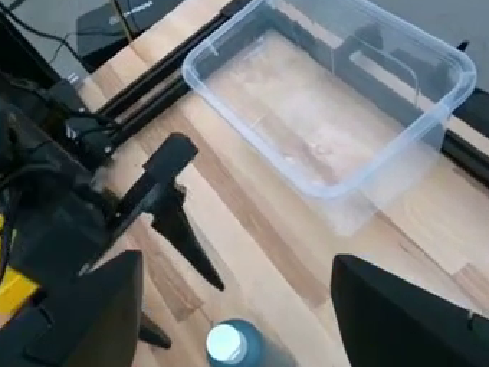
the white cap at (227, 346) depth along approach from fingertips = 19.7 centimeters
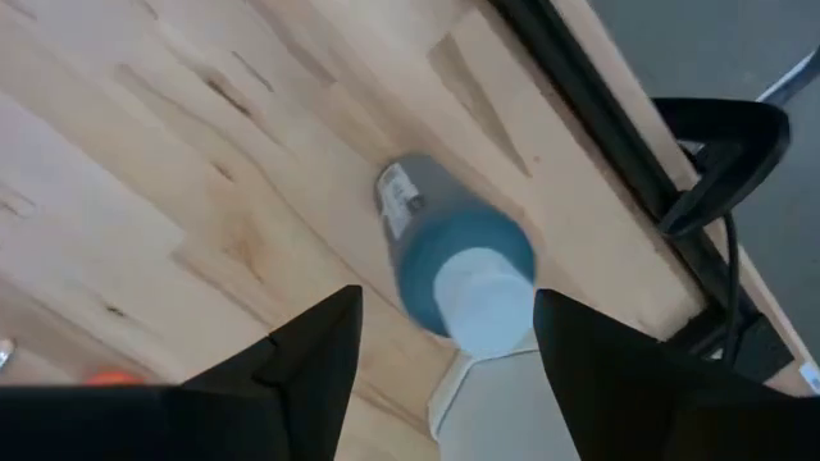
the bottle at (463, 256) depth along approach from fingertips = 1.4 centimeters
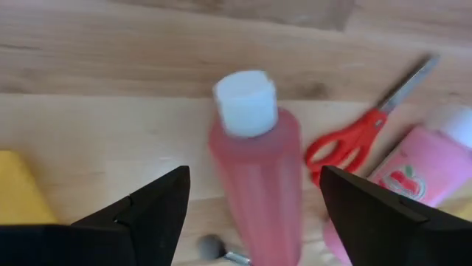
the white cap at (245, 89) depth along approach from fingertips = 0.9 centimeters
